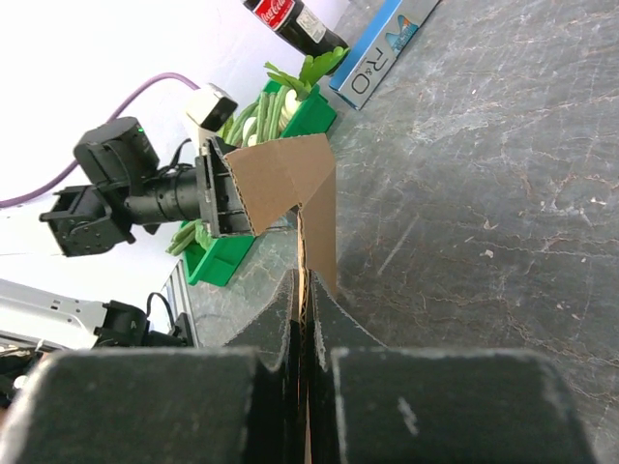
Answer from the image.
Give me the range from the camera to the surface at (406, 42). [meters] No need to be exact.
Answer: Looks like 0.51 m.
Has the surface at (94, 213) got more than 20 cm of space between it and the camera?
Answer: yep
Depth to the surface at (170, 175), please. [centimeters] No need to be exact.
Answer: Around 41 cm.
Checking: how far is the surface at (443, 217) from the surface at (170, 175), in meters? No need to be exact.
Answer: It comes to 0.28 m.
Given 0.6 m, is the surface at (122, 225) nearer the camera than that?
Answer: yep
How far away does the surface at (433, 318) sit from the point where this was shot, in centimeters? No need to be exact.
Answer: 30 cm from the camera.
